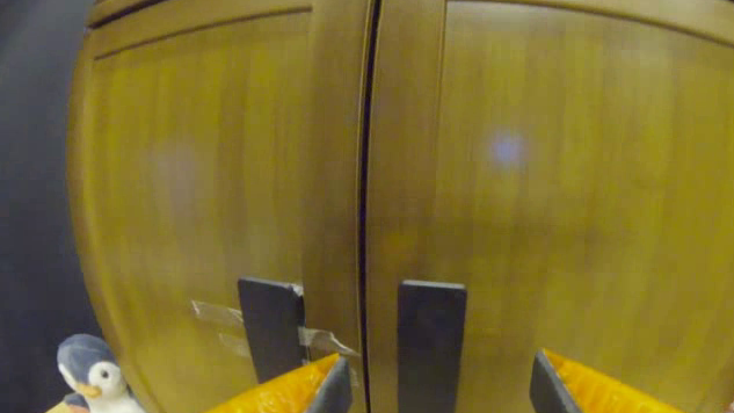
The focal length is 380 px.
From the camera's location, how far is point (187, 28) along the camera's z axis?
196mm

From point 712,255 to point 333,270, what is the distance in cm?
21.6

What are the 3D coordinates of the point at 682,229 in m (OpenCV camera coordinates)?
(0.160, 0.012, 0.139)

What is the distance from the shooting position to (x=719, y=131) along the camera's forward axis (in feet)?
0.40

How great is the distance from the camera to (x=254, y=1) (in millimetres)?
180

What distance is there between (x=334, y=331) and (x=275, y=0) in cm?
21.9

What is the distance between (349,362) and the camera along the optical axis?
21.0 centimetres

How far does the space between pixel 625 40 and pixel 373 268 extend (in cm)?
18.6

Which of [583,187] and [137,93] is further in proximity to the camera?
[137,93]

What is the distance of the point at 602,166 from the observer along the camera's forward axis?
147mm

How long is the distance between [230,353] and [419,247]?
173 mm

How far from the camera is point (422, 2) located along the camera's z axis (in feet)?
0.51

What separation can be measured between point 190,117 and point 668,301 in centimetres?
30.6

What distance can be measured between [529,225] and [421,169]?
0.06 meters

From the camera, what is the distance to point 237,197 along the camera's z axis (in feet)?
0.68

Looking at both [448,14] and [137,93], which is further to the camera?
[137,93]

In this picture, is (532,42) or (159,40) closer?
(532,42)

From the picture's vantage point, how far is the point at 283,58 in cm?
18.2

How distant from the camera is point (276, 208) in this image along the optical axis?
200 mm

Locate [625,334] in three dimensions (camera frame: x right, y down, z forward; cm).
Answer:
(14.2, 8.3, 15.8)

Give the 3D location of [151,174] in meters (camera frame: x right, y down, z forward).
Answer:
(-0.150, -0.025, 0.223)
